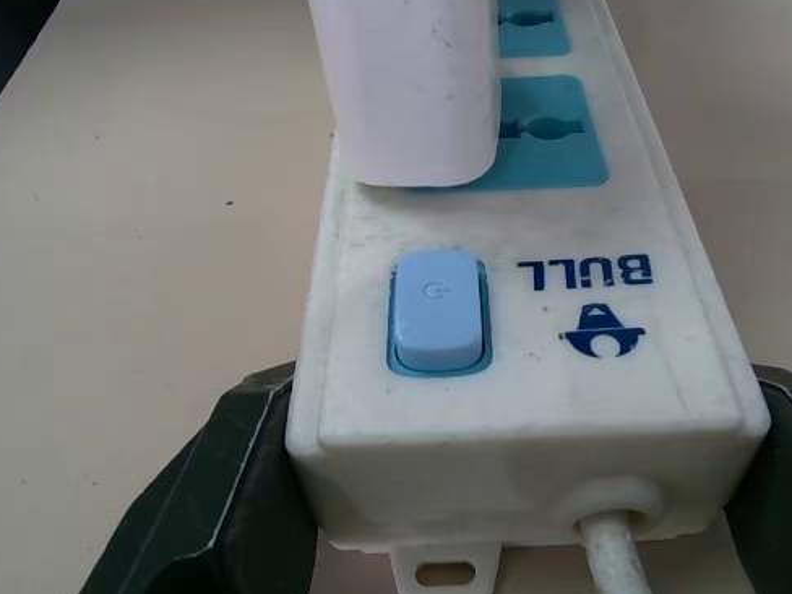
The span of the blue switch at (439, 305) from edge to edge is 11 millimeters.
